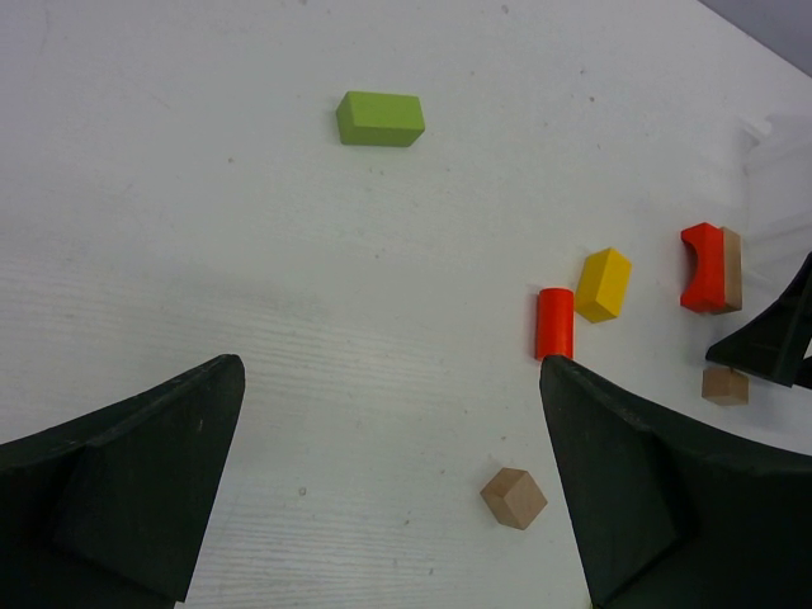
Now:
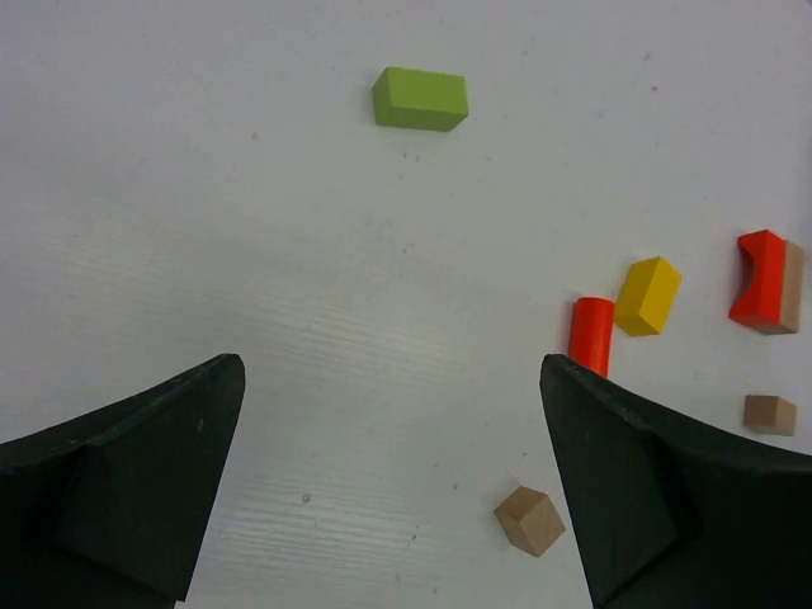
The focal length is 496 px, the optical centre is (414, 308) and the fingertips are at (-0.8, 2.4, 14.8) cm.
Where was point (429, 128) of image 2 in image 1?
[391, 145]
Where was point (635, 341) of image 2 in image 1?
[595, 327]
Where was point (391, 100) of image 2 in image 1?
[354, 121]
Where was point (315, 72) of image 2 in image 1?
[282, 100]
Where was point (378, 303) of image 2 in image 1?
[356, 306]
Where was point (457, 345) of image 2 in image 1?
[432, 340]
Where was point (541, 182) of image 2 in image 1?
[496, 186]
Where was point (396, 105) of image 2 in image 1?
[359, 126]
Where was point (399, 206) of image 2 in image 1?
[368, 216]
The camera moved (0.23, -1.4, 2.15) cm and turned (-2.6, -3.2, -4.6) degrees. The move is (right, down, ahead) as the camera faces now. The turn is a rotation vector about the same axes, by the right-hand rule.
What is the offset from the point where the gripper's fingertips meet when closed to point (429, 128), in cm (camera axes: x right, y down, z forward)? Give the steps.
In image 1: (391, 145)
Lens distortion: small
With the camera's turn undone = (391, 145) rotated by (2.6, 3.2, 4.6) degrees = (433, 120)
Parallax in y = 120 - 128 = -8 px, too small to triangulate
Depth ≈ 29.6 cm
Right of the camera = (x - centre x) × depth / focal length = (429 - 414) × 29.6 / 496 = 0.9 cm
Down from the camera = (y - centre y) × depth / focal length = (128 - 308) × 29.6 / 496 = -10.7 cm
Offset = (right, down, depth) - fingertips = (0.9, -10.7, 29.6) - (-0.8, 2.4, 14.8) = (1.7, -13.1, 14.8) cm
Would closing now pinch that exact spot? no
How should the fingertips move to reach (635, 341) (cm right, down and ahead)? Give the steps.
In image 1: (595, 327)
Lens distortion: small, but the point shifts too little to triangulate reliably
Depth ≈ 35.1 cm
Right of the camera = (x - centre x) × depth / focal length = (635 - 414) × 35.1 / 496 = 15.6 cm
Down from the camera = (y - centre y) × depth / focal length = (341 - 308) × 35.1 / 496 = 2.3 cm
Offset = (right, down, depth) - fingertips = (15.6, 2.3, 35.1) - (-0.8, 2.4, 14.8) = (16.4, -0.1, 20.3) cm
Would closing now pinch that exact spot? no
